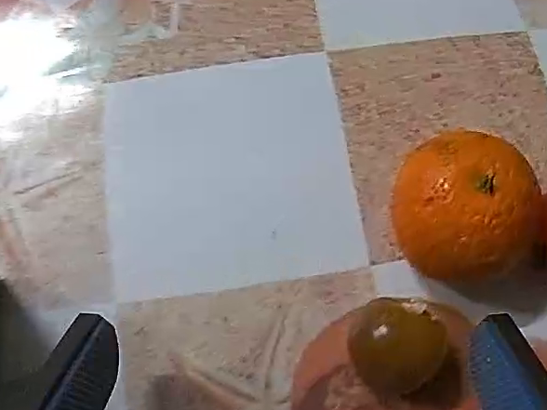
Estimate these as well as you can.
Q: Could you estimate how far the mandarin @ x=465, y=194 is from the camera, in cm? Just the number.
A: 11.9
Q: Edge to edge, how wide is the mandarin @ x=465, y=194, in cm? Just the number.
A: 3.4
